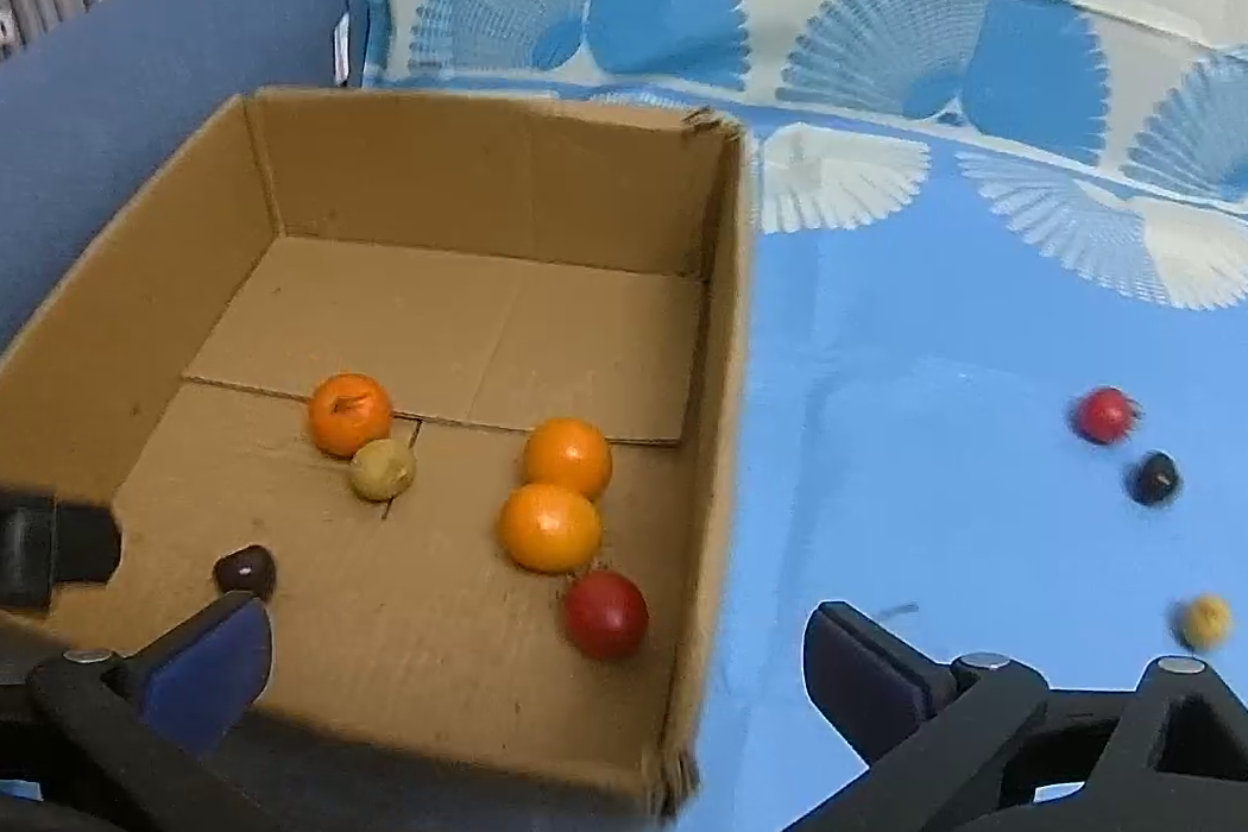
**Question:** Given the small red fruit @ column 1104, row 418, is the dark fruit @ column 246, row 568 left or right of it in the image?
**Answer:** Left

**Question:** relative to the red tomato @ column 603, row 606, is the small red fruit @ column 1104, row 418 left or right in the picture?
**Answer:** Right

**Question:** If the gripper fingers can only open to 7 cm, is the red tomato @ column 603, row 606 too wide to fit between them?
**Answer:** No

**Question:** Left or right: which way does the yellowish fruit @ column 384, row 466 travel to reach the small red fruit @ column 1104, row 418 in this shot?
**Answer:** Right

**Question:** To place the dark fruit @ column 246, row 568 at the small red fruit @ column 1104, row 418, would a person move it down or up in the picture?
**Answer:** Up

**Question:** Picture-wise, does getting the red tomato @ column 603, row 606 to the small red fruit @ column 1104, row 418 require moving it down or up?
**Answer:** Up

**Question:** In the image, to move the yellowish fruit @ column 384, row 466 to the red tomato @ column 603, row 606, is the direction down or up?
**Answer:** Down

